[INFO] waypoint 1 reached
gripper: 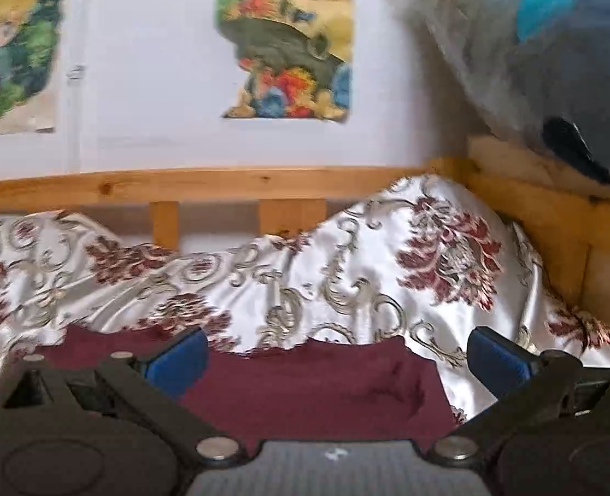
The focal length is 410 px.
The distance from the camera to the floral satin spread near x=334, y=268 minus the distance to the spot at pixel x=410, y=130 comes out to -204 millimeters.
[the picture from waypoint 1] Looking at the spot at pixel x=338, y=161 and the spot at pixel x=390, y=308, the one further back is the spot at pixel x=338, y=161.
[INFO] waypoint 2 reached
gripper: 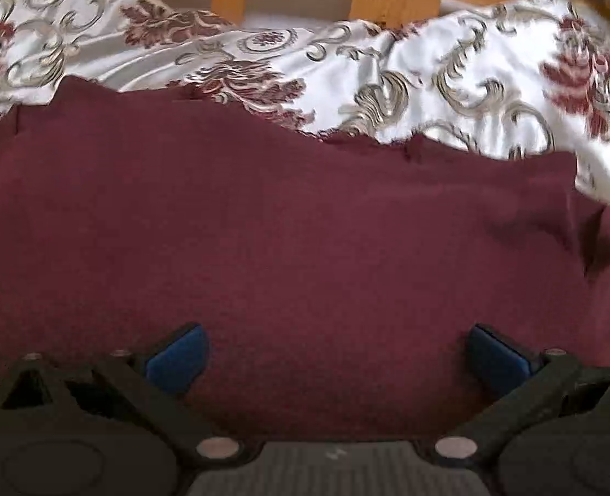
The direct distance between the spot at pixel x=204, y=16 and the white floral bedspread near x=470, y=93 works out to 342 millimeters.
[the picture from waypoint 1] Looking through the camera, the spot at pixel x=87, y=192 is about 645 millimeters away.
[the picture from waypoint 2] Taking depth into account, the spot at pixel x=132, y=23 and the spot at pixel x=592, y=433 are 553 millimeters apart.
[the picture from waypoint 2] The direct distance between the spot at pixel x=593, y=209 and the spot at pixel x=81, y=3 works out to 585 millimeters.
